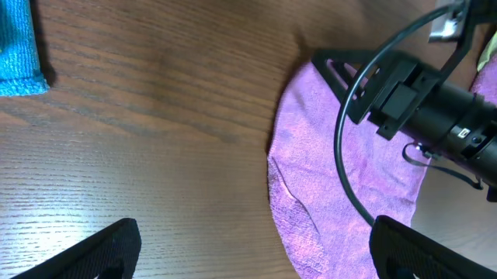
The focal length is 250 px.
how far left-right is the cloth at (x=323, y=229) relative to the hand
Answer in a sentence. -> Lining my fingers up with the cloth at (x=323, y=229) takes a sideways move of 0.098 m to the right.
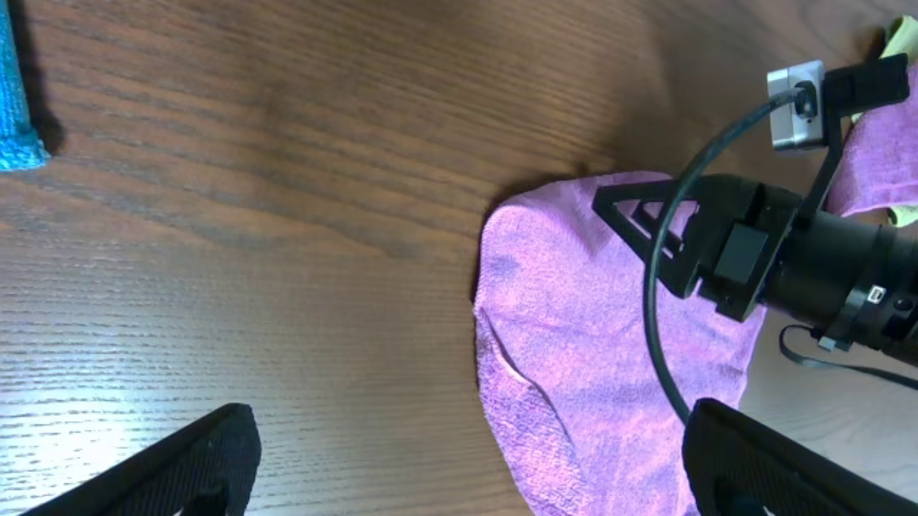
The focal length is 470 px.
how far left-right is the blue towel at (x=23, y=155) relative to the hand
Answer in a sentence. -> Lining my fingers up with the blue towel at (x=23, y=155) takes a sideways move of 0.164 m to the left.
